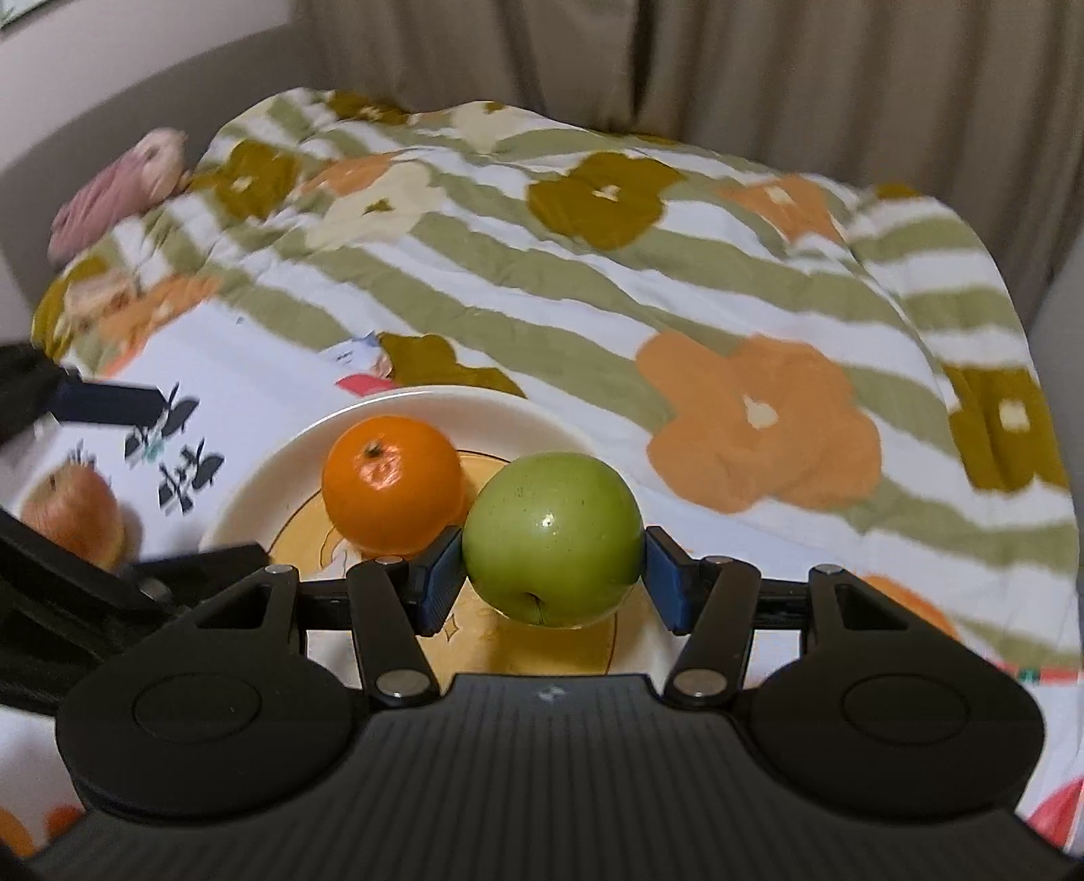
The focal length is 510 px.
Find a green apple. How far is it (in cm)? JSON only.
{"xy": [555, 527], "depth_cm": 11.8}
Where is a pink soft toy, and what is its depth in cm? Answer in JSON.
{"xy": [148, 173], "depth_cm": 71.3}
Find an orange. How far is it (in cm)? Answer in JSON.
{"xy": [393, 484], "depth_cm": 18.4}
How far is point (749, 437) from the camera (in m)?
0.465
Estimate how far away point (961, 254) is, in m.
0.572
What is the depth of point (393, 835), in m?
0.032
